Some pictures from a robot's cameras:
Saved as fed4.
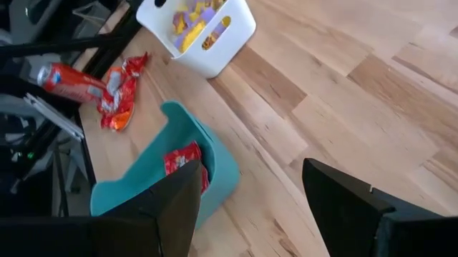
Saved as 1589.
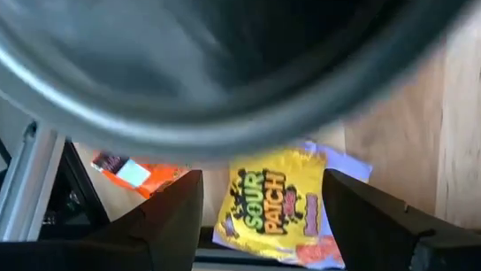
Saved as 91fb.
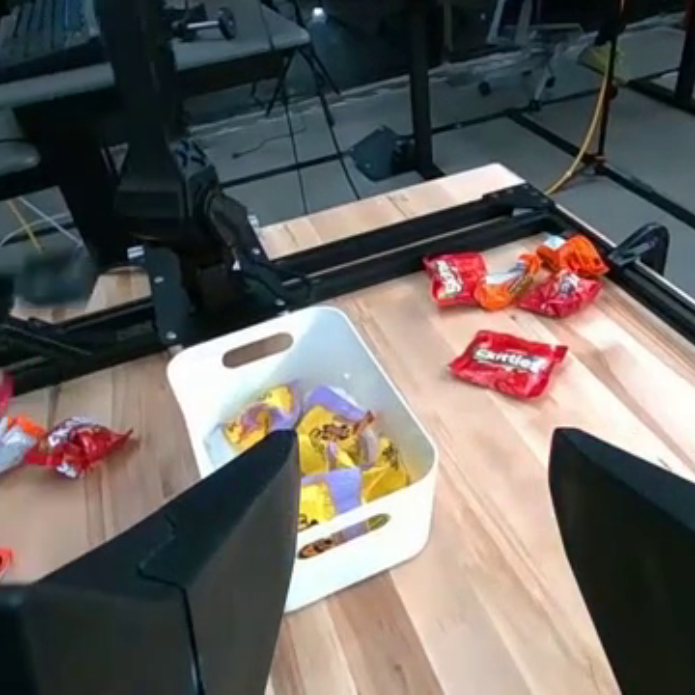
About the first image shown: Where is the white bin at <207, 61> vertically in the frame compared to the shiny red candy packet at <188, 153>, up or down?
up

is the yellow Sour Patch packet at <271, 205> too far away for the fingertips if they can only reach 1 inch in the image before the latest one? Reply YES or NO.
YES

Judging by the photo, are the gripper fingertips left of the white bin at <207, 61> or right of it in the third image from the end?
right

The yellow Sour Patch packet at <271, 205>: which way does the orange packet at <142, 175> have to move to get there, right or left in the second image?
right

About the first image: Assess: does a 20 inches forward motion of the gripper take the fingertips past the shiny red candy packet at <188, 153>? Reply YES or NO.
YES

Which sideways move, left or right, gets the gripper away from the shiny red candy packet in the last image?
left

